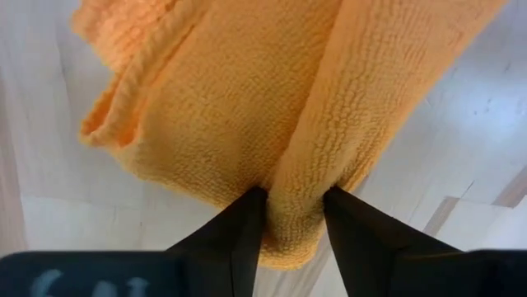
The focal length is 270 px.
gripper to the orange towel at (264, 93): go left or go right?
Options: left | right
left
